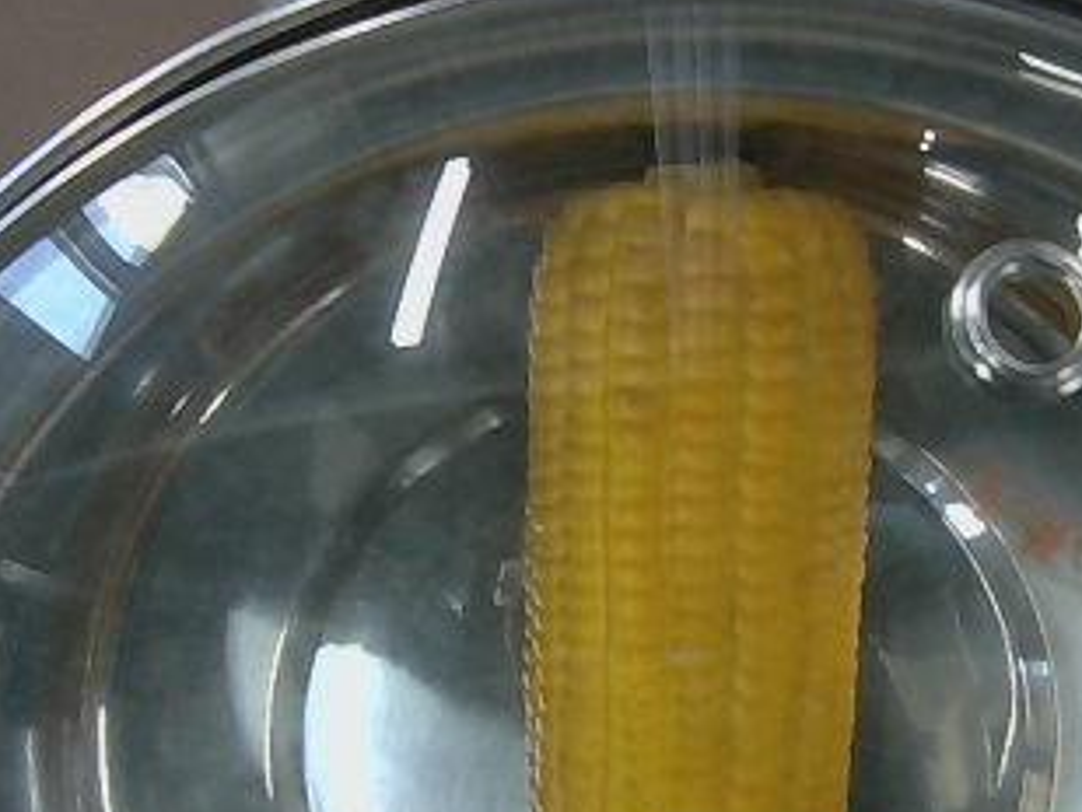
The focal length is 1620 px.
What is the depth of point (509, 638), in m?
0.287
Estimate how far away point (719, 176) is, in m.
0.209
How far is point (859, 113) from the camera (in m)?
0.190
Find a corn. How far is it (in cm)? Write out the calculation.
Position in the image: (698, 295)
Edges: (526, 527), (862, 535)
Apparent size = sqrt((862 - 526)^2 + (535 - 527)^2) = 336 px
Physical size: about 4.8 cm
Depth = focal length * physical size / apparent size = 1620 * 4.8 / 336 = 23.1 cm
